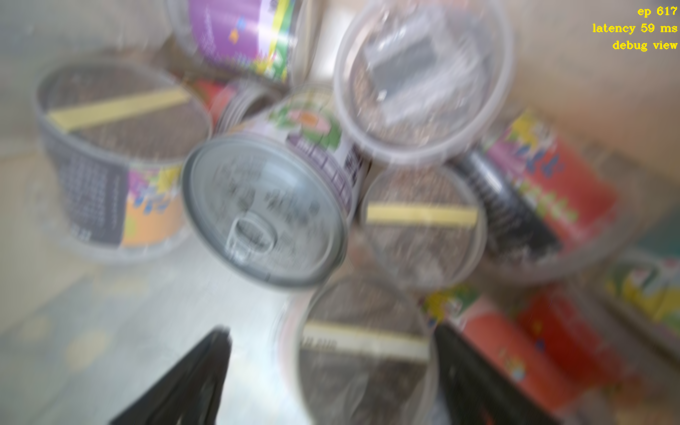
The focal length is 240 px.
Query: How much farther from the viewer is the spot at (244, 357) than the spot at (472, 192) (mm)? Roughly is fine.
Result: 67mm
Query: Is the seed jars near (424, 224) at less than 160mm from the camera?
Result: Yes
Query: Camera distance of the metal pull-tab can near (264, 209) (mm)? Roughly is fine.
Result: 116mm
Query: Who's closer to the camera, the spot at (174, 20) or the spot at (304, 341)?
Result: The spot at (304, 341)
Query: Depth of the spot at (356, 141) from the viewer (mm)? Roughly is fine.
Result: 112mm
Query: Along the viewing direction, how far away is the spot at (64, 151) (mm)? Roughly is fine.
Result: 96mm
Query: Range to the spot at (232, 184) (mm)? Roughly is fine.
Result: 115mm
